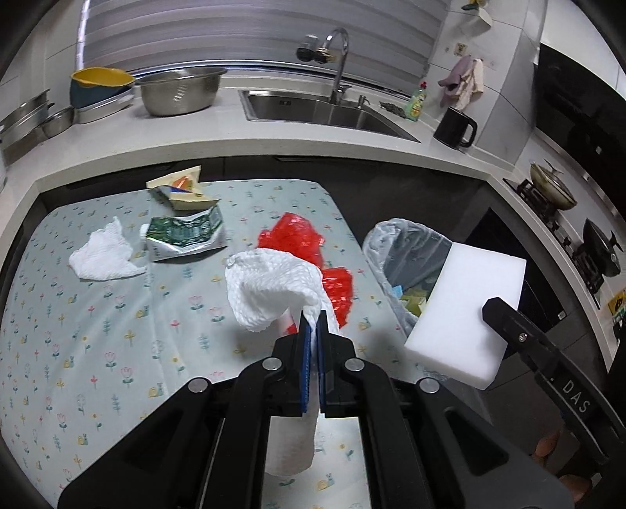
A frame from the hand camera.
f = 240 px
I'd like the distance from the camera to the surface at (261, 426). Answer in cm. I'd say 5.2 centimeters.
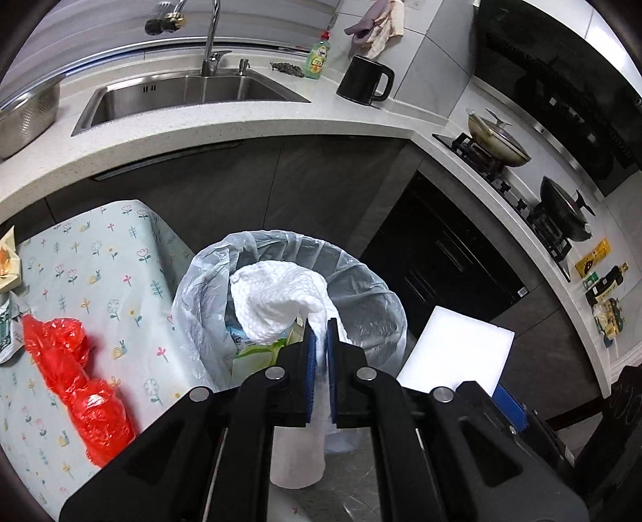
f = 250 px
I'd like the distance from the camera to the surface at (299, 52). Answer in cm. I'd say 81.1 centimeters.
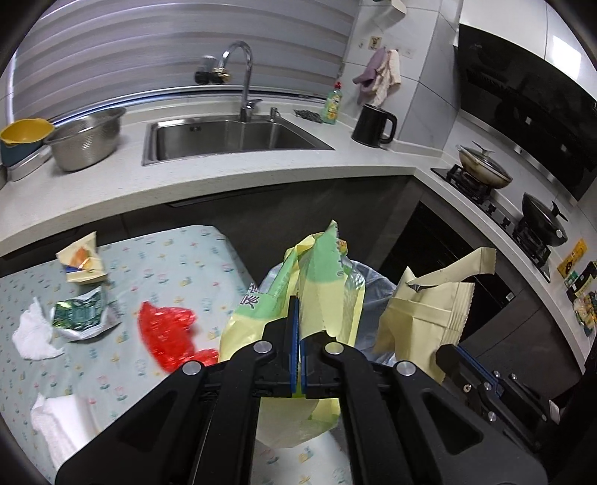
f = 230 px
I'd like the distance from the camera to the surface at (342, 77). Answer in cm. I'd say 100.8 centimeters.
